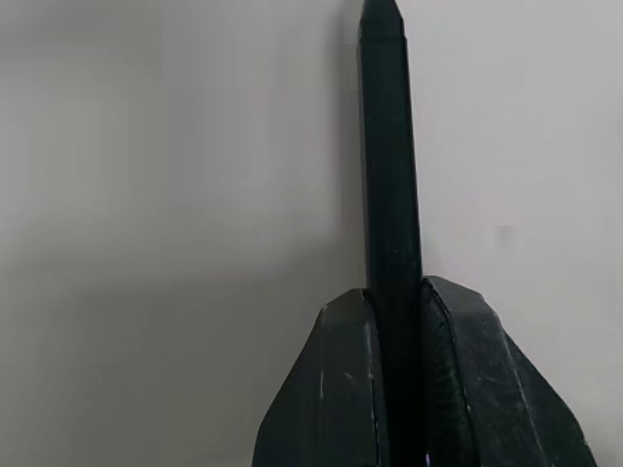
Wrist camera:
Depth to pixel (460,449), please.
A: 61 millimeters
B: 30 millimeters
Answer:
A: 61 millimeters
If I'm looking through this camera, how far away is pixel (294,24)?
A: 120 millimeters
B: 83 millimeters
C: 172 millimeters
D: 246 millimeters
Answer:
A: 120 millimeters
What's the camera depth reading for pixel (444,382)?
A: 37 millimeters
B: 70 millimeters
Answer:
B: 70 millimeters
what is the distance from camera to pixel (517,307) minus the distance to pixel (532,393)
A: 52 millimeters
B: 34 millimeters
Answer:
B: 34 millimeters
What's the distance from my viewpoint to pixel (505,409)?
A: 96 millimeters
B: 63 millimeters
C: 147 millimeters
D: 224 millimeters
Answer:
B: 63 millimeters
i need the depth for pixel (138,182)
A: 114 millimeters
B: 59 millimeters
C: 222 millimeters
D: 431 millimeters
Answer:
A: 114 millimeters
